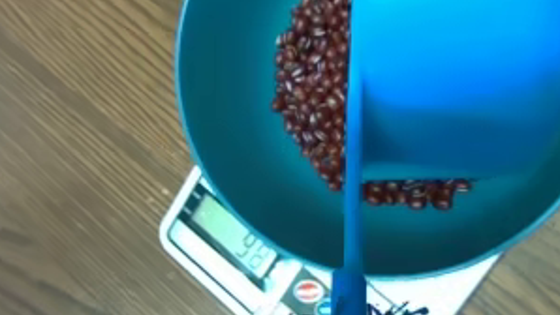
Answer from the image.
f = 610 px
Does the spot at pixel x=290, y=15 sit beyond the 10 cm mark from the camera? yes
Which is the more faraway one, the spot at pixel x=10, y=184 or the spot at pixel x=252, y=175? The spot at pixel x=10, y=184 is the more distant one.
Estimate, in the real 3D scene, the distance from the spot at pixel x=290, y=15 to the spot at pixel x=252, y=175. I get 8.2 cm.
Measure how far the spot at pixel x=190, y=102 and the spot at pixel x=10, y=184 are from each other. Roughly 21.1 cm.
